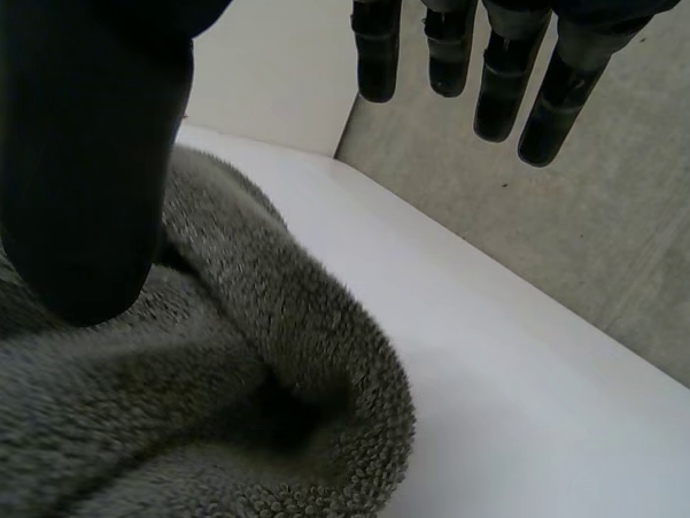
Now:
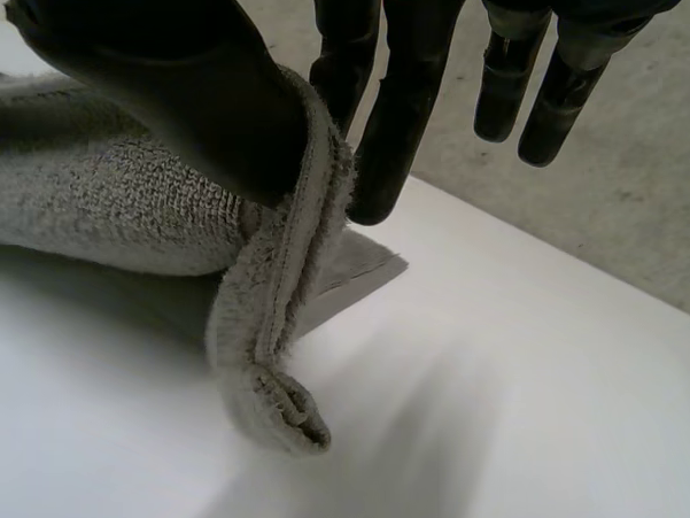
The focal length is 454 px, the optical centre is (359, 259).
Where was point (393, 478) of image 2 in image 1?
out of view
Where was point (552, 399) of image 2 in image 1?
out of view
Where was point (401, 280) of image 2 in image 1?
out of view
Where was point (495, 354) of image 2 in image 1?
out of view
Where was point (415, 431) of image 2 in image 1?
out of view
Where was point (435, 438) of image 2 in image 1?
out of view
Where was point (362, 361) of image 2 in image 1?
out of view
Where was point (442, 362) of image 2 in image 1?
out of view
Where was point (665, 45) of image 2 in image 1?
out of view
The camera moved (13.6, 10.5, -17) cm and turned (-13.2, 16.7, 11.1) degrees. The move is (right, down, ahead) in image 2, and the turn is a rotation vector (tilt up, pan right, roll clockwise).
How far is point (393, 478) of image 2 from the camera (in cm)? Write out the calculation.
In image 1: out of view, so can't triangulate
Estimated depth ≈ 28.0 cm
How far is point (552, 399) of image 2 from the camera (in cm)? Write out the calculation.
In image 1: out of view, so can't triangulate
Estimated depth ≈ 38.2 cm
